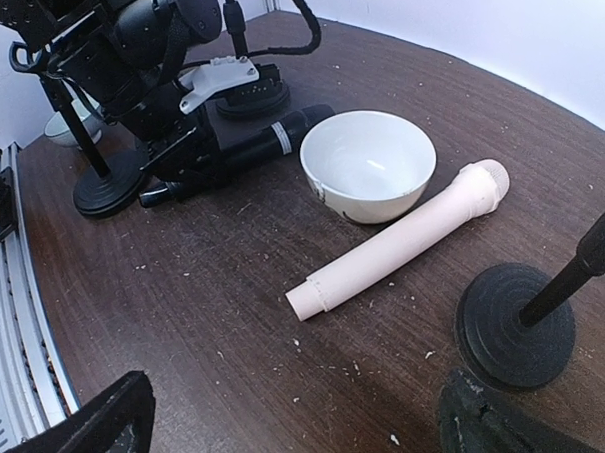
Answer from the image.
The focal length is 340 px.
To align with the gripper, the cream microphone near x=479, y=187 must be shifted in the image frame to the left.
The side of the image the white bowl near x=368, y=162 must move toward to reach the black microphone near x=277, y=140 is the left.
